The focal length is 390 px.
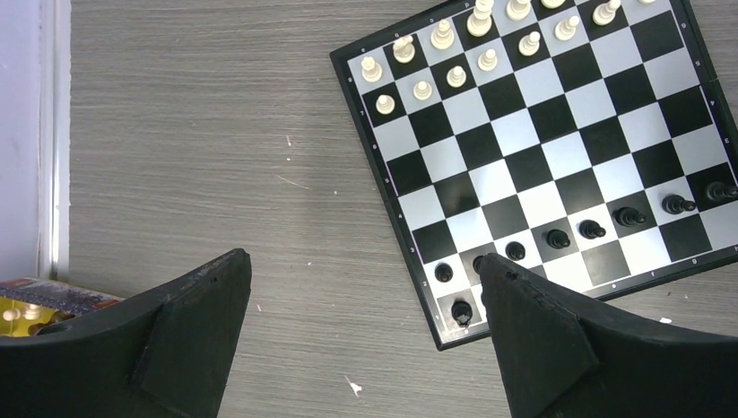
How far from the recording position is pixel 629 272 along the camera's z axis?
1.029 feet

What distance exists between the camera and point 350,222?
0.365m

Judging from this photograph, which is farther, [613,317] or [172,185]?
[172,185]

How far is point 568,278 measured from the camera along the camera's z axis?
0.321 meters

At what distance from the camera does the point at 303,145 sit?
0.369 metres

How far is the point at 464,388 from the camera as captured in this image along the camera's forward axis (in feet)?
1.165

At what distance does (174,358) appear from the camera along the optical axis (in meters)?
0.091

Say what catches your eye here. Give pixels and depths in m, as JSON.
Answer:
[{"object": "yellow box", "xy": [21, 307], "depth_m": 0.391}]

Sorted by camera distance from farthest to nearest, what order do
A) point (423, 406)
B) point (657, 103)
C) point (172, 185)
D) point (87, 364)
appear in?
point (172, 185), point (423, 406), point (657, 103), point (87, 364)

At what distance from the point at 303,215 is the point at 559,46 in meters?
0.265

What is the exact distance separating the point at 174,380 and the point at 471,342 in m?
0.291

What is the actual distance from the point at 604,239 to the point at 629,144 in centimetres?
7.9

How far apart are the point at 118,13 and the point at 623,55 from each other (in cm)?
47.3

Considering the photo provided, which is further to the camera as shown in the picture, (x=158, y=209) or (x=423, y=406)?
(x=158, y=209)

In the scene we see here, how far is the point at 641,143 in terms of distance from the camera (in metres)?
0.309

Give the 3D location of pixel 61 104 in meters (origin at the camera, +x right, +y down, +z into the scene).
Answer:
(-0.327, -0.111, 0.409)

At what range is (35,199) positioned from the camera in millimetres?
457

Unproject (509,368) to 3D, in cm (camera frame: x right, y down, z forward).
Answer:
(4.3, 4.9, 11.8)
